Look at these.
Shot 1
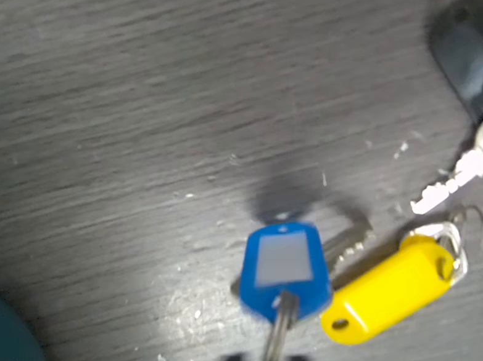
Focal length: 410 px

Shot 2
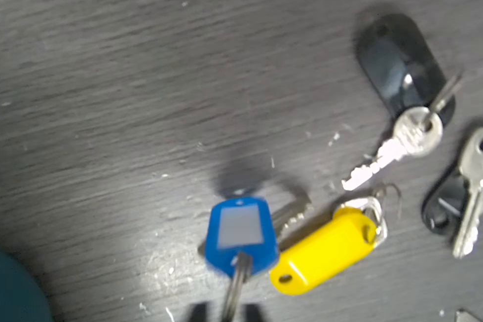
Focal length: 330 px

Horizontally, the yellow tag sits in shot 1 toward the right.
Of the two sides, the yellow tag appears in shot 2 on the right.
